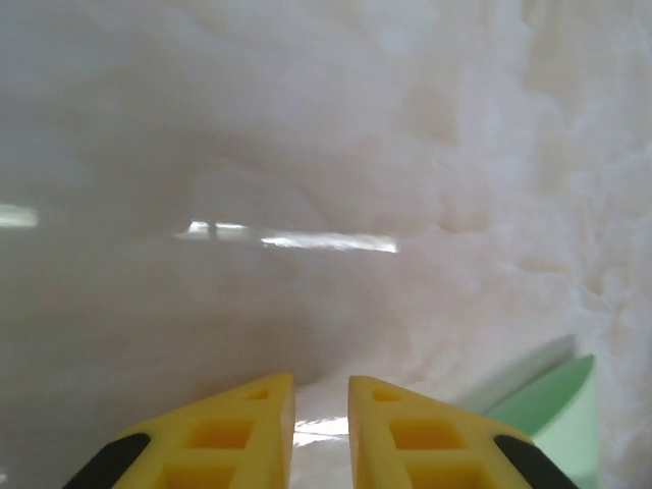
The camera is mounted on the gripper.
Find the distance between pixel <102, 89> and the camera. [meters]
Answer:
0.072 meters.
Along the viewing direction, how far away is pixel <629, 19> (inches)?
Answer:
Depth: 5.2 inches.
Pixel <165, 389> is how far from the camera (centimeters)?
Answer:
Depth: 8.6 centimeters.
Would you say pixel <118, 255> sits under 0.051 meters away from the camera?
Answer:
No
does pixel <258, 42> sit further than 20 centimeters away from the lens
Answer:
No
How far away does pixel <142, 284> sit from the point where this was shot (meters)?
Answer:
About 0.080 meters.
